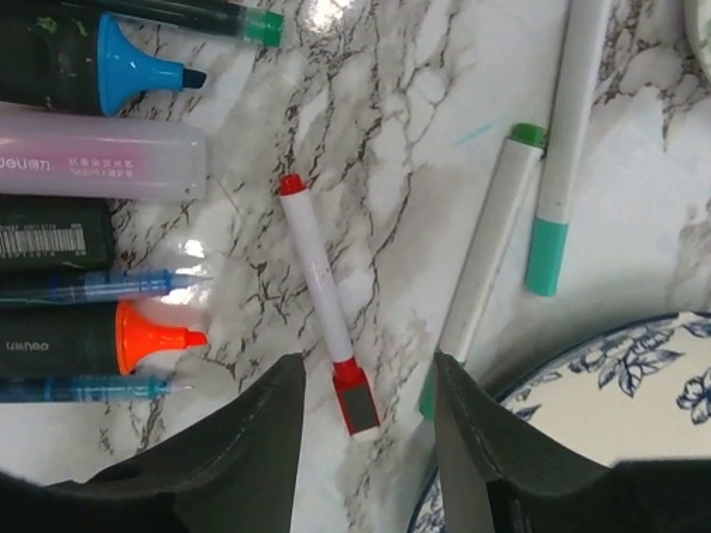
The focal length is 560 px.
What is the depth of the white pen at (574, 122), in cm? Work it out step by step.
Actual span ~ 1.3 cm
Opposite edges: (552, 118), (588, 125)
Span in pixels = sqrt((588 - 552)**2 + (125 - 118)**2) = 37 px
Depth = focal length * actual span / span in pixels = 560 * 1.3 / 37 = 19.7 cm
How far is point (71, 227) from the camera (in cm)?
16.5
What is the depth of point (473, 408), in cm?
10.3
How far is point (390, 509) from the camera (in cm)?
25.7
